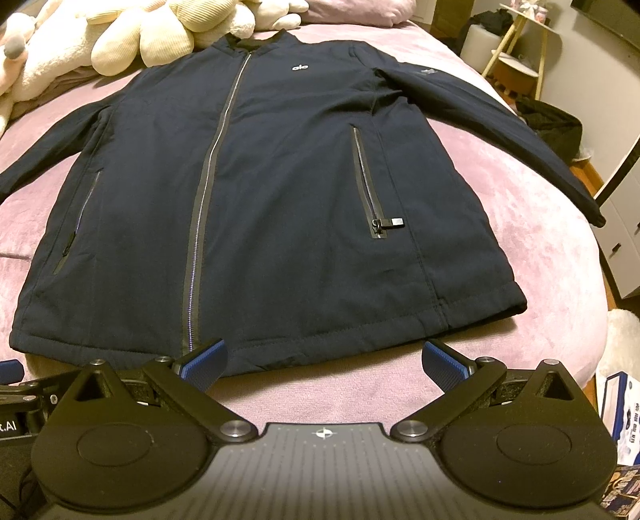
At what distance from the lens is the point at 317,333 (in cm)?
20.4

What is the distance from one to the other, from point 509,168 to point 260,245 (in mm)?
362

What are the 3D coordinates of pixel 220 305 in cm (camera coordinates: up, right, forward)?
(-2.3, -7.5, 20.7)

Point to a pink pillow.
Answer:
(359, 8)

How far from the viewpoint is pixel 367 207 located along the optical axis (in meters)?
0.255

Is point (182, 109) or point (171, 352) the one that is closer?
point (171, 352)

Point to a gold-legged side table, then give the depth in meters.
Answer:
(516, 63), 1.469 meters

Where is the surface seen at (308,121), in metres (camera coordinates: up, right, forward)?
(0.177, -0.018, 0.317)

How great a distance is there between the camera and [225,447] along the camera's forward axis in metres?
0.050

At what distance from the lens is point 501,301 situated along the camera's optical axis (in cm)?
21.2

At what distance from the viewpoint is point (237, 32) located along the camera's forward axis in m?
0.534

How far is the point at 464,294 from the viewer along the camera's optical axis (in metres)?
0.218

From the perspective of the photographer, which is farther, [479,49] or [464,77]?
[479,49]

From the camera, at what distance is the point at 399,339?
207 mm

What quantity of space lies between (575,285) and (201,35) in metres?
0.875

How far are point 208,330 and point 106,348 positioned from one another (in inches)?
3.74

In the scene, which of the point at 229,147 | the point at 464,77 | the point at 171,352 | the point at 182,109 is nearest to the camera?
the point at 171,352

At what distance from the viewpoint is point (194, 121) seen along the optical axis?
0.336 meters

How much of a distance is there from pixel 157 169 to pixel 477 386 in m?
0.346
